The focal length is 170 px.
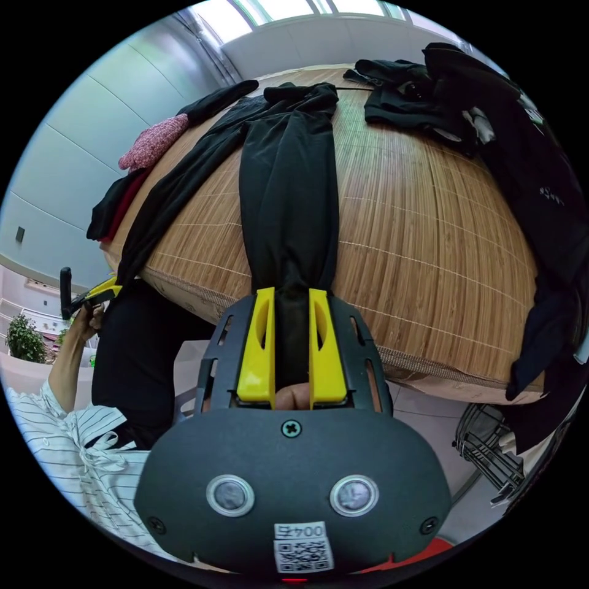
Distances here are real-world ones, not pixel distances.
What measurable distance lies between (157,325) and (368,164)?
523 millimetres

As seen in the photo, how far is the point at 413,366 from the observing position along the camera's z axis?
141mm

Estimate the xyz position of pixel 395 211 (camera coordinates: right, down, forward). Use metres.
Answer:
(0.126, -0.109, 0.177)

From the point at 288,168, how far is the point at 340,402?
26.0 cm

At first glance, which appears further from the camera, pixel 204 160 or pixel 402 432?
pixel 204 160

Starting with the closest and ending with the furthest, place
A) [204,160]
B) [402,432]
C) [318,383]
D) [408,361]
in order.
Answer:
1. [402,432]
2. [318,383]
3. [408,361]
4. [204,160]

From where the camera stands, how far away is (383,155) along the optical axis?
198 mm

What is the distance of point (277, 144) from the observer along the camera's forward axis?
229 millimetres

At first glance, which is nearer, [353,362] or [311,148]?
[353,362]

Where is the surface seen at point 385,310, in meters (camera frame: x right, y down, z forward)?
(0.092, 0.011, 0.160)

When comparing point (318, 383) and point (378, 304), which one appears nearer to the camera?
point (318, 383)

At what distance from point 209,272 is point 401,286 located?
0.806 ft

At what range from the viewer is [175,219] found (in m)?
0.290

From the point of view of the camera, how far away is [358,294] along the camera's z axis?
171mm

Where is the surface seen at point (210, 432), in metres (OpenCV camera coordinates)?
(-0.028, 0.044, 0.042)

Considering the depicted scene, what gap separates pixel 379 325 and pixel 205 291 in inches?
8.79

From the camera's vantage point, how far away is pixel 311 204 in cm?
18.4

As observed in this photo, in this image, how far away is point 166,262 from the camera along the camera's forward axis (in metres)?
0.266

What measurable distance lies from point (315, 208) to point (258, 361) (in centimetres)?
17.6

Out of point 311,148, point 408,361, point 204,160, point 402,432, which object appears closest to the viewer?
point 402,432

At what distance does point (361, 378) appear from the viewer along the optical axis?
65 millimetres

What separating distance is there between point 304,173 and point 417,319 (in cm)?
22.6

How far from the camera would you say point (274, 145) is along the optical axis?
0.230 metres
